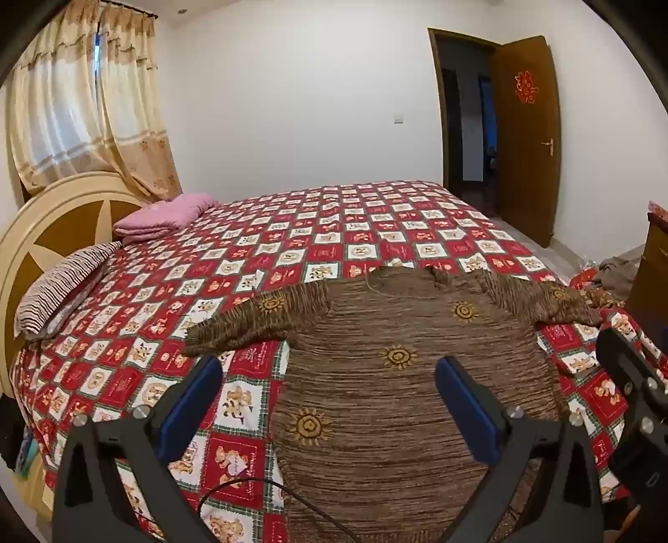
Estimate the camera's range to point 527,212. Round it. 201 centimetres.
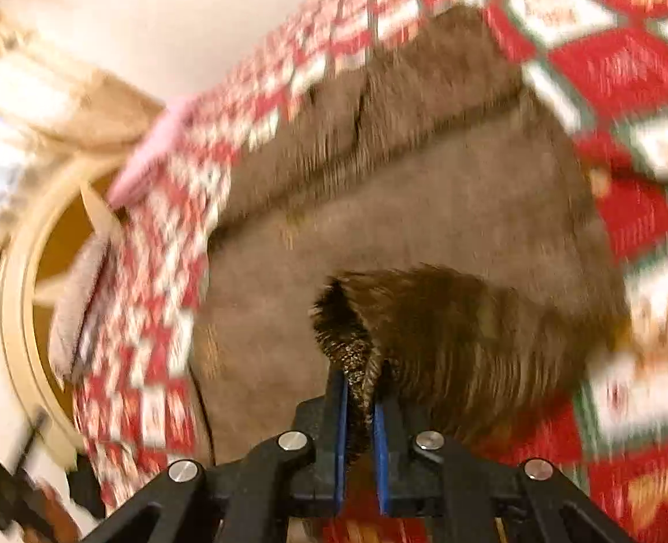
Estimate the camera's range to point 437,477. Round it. 6 centimetres.
